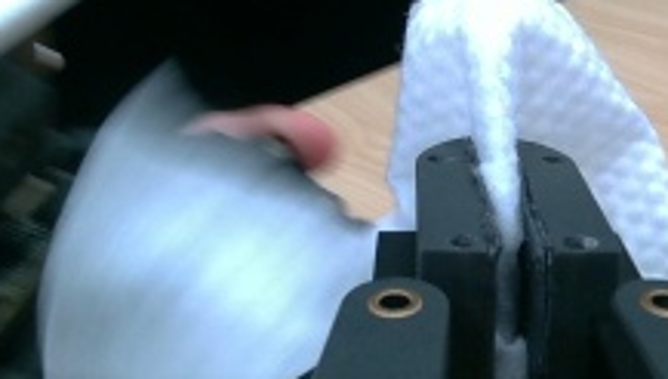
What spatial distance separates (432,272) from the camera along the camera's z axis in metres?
0.076

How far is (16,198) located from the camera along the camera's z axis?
14.5 cm

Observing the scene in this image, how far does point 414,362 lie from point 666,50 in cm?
47.9

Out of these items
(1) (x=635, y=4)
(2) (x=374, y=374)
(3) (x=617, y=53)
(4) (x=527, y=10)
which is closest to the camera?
(2) (x=374, y=374)

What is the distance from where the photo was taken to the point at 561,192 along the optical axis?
0.086m

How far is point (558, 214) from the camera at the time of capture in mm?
80

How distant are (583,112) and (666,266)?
1.26 inches

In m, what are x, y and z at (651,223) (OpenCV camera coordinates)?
(0.059, 0.006, 0.117)

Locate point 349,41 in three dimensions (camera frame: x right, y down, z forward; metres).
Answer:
(0.029, -0.254, 1.149)

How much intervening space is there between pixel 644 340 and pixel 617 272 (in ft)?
0.041

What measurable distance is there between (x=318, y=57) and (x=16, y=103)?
40.45 inches

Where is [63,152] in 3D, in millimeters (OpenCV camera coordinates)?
(-61, -9, 164)

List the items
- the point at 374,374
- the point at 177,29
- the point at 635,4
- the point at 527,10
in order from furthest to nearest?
the point at 177,29, the point at 635,4, the point at 527,10, the point at 374,374

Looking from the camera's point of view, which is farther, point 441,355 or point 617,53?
point 617,53

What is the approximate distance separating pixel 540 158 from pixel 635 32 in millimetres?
466

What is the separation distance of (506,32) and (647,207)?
0.141 ft

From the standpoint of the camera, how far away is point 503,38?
110 mm

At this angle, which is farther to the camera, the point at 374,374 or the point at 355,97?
the point at 355,97

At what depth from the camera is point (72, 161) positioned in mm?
164

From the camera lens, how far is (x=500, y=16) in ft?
0.372

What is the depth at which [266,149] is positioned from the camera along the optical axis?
17.1 cm

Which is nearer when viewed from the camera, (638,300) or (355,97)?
(638,300)

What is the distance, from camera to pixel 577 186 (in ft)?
0.286
